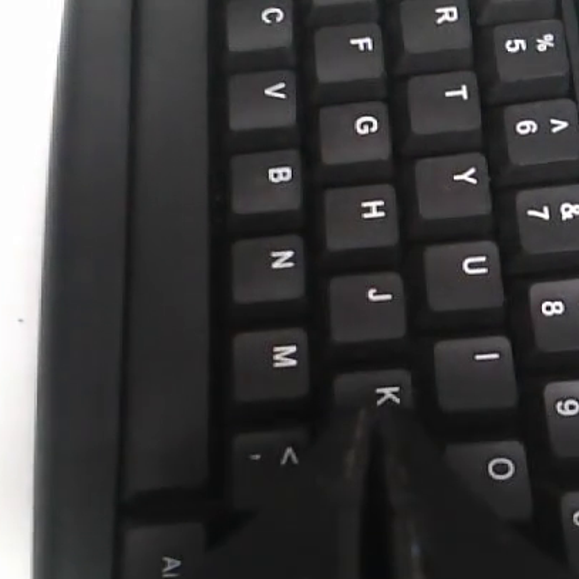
[request] Would you mind estimating how wide the key at (443, 120) is, in inches?
[reply] 0.6
[request] So how far away from us is the keyboard at (455, 205) in this picture, in inches?
[reply] 5.5
[request] How far does the camera sit from the space bar at (168, 333), in inches?
[reply] 5.4
[request] Could you work out the distance between the key at (443, 120) and the space bar at (168, 333), in inches?
[reply] 2.8
